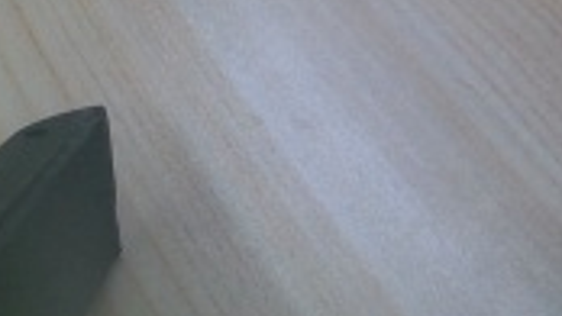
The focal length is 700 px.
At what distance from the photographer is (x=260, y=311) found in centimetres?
10.1

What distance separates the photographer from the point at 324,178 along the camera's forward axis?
0.355 ft

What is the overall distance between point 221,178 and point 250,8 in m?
0.03

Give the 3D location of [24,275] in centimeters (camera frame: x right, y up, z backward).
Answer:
(-2.5, -1.1, -7.1)

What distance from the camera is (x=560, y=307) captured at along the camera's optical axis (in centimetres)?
9.8

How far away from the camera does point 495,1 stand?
12.0 cm

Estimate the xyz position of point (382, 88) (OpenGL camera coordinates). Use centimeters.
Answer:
(1.7, 1.1, -11.4)

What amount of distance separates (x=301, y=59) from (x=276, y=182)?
2.2cm

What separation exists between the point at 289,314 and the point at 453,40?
53 millimetres

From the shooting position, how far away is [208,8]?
0.403ft

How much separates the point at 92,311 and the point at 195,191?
2.2 centimetres

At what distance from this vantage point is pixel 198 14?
4.83 inches

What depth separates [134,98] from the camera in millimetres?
116

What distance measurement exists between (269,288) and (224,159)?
0.85 inches

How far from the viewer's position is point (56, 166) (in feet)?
0.26

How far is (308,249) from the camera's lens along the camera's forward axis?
10.4 centimetres

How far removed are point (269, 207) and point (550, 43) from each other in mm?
55

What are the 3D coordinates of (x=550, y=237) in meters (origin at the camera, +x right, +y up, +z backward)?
(0.040, -0.012, -0.102)
